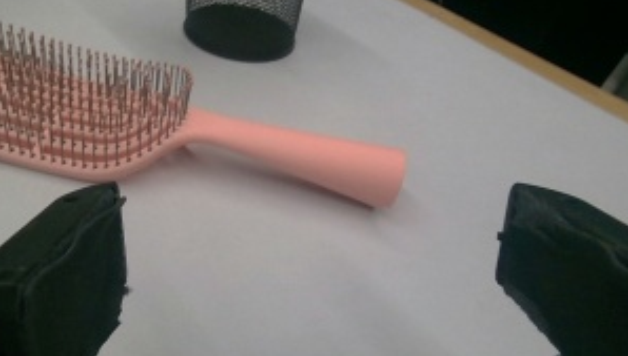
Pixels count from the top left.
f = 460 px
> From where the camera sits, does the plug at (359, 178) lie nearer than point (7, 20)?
not in this picture
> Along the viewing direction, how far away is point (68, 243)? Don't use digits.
three inches
